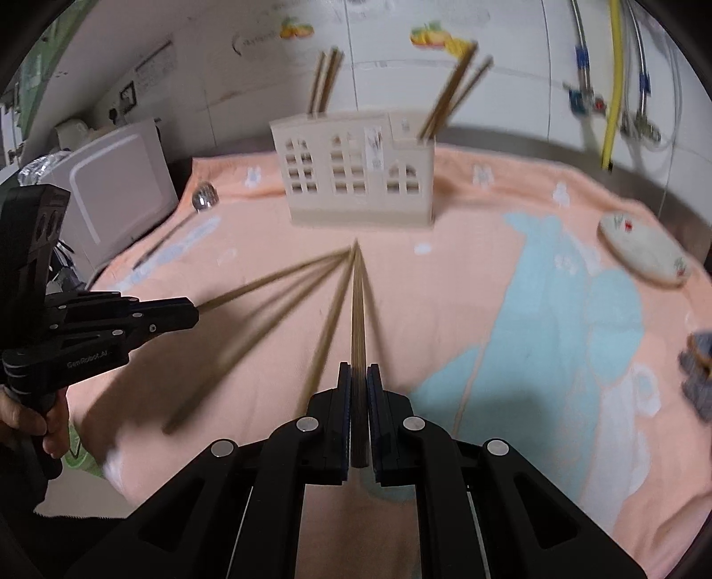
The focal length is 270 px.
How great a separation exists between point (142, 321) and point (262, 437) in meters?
0.105

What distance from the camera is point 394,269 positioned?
0.263 metres

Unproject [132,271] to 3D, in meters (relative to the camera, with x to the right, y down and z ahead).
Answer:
(-0.366, -0.052, 0.339)

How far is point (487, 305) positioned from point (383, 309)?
8.9 cm

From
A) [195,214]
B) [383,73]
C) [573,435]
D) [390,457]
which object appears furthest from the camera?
[195,214]

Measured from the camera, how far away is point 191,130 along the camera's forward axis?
0.459 metres

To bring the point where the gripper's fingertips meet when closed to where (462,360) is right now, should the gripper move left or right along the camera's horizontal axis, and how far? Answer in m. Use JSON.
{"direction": "right", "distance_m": 0.073}

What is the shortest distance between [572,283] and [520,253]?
0.071 meters

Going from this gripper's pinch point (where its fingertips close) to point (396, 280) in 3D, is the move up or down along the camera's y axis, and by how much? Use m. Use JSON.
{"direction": "up", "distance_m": 0.058}

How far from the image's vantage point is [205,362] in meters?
0.195

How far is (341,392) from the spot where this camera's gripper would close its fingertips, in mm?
31

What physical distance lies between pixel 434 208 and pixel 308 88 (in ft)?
1.023

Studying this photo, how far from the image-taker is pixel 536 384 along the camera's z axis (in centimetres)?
15.2

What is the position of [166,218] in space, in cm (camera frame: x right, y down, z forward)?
(-43.1, -19.4, 49.6)

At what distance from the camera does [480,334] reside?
19.3 centimetres

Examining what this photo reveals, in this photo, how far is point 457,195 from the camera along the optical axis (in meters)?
0.394

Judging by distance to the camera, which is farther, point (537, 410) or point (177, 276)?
point (177, 276)

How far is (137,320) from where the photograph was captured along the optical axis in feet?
0.422

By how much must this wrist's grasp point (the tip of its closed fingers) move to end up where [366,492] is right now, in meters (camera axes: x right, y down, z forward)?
(0.005, 0.064, -0.009)

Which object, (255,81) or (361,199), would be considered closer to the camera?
(361,199)

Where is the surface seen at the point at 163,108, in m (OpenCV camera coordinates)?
(-0.473, -0.481, 0.418)

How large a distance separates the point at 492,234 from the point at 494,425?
24.0cm

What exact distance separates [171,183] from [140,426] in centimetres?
55.6

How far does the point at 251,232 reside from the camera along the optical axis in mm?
360

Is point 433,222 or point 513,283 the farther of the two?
point 433,222

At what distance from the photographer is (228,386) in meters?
0.177

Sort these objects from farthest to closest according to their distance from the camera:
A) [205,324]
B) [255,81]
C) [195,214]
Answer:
[195,214] → [255,81] → [205,324]
